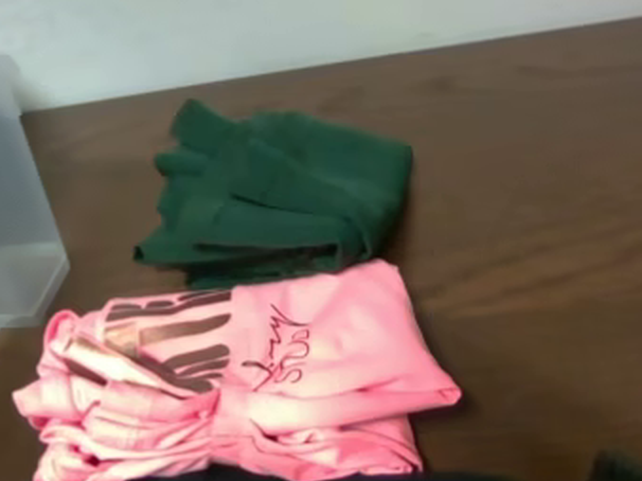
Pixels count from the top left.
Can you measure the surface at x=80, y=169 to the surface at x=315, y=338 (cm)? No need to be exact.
Close to 33 cm.
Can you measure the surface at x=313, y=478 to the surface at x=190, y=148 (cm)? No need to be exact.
Close to 22 cm.
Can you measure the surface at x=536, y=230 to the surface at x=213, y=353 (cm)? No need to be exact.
Close to 20 cm.
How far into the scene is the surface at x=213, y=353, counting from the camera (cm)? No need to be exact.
Somewhere near 27 cm.
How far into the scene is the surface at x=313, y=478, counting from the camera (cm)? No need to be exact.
24 cm, roughly.
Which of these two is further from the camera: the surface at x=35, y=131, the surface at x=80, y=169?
Probably the surface at x=35, y=131.
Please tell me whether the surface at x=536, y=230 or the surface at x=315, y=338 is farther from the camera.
The surface at x=536, y=230 is the farther one.
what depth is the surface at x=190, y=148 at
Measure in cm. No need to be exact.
Approximately 38 cm.
